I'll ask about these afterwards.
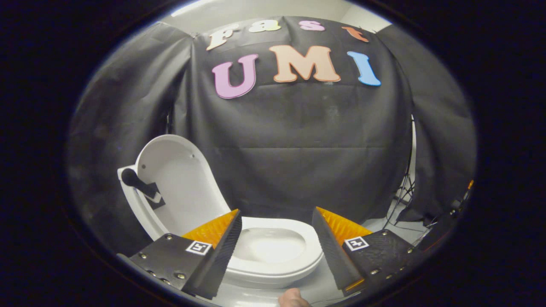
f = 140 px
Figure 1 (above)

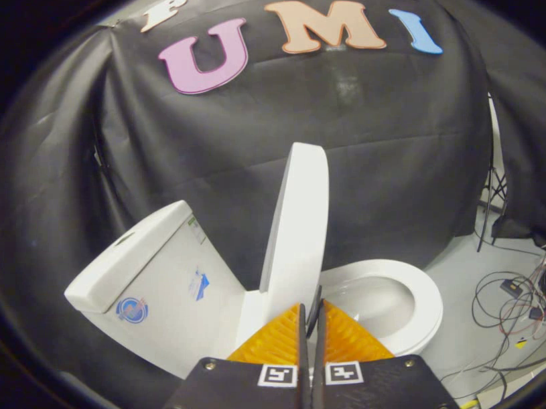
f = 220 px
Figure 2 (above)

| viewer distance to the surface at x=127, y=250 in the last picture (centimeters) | 25 |
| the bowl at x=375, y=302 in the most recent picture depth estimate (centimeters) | 46 |
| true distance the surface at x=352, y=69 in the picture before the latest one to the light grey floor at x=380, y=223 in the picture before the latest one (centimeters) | 132 |
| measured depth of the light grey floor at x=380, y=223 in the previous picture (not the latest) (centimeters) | 80 |
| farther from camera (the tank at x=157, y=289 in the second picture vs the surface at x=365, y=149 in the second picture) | surface at x=365, y=149 in the second picture |
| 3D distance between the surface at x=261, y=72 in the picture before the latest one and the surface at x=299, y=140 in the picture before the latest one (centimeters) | 51 |
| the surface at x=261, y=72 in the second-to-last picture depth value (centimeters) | 65 |
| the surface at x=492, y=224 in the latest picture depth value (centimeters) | 85 |
